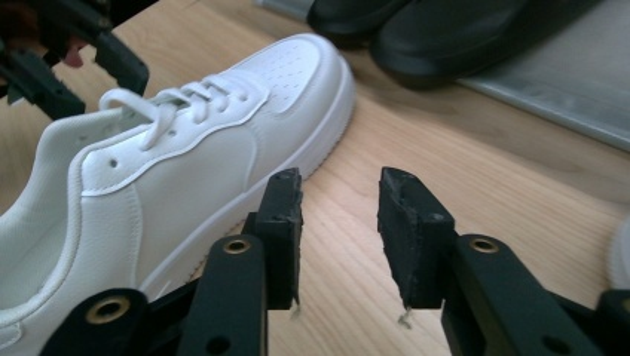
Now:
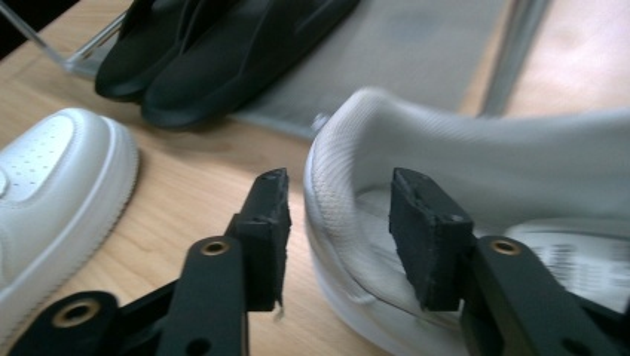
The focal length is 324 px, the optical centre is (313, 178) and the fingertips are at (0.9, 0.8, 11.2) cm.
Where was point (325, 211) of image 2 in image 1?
out of view
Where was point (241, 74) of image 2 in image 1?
[500, 36]
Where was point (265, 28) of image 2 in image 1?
out of view
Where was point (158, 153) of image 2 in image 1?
[366, 100]
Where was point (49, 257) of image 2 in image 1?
[278, 173]
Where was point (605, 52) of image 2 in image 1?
out of view
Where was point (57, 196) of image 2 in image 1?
[301, 117]
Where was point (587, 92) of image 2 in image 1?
out of view
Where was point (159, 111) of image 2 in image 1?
[397, 55]
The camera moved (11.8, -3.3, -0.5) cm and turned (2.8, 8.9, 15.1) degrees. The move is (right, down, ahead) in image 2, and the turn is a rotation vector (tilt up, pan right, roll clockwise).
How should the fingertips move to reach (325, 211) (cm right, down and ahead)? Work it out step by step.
Match in image 1: out of view, so can't triangulate
Depth by eye ≈ 9.8 cm
Right of the camera = (x - centre x) · depth / focal length = (325 - 313) · 9.8 / 324 = 0.4 cm
Down from the camera = (y - centre y) · depth / focal length = (211 - 178) · 9.8 / 324 = 1.0 cm
From the fingertips = (right, down, depth) - fingertips = (0.4, 1.0, 9.8) - (0.9, 0.8, 11.2) = (-0.5, 0.2, -1.4) cm
Between the fingers? yes
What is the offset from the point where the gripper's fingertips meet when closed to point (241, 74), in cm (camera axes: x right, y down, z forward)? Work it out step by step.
Match in image 1: (500, 36)
Lens distortion: small
With the camera's turn undone = (500, 36) rotated by (-2.8, -8.9, -15.1) degrees = (399, 29)
Parallax in x = 399 - 241 = 158 px
Pixels from centre = 399 - 313 = 86 px
Depth = (focal length · move right - pixels from centre · move ahead) / parallax = (324 · 11.8 - 86 · (-0.5)) / 158 = (3823.2 - (-43)) / 158 = 3866.2 / 158 = 24.5 cm
Right of the camera = (x - centre x) · depth / focal length = (241 - 313) · 24.5 / 324 = -5.4 cm
Down from the camera = (y - centre y) · depth / focal length = (74 - 178) · 24.5 / 324 = -7.9 cm
From the fingertips = (right, down, depth) - fingertips = (-5.4, -7.9, 24.5) - (0.9, 0.8, 11.2) = (-6.3, -8.7, 13.3) cm
Between the fingers? no
